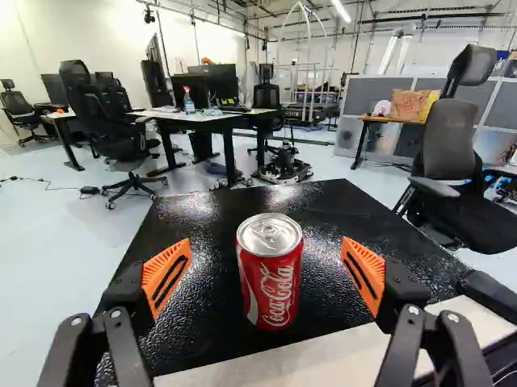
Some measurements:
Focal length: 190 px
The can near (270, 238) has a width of 5.1cm.
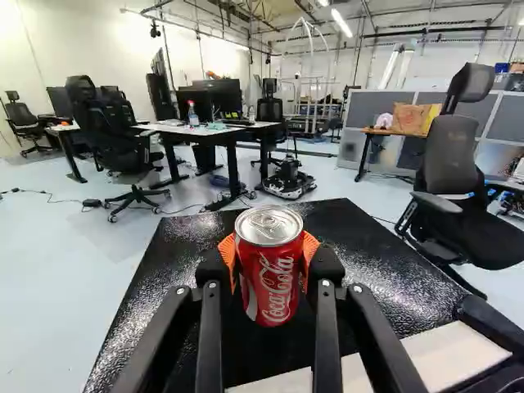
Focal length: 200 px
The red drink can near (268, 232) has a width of 4.6cm.
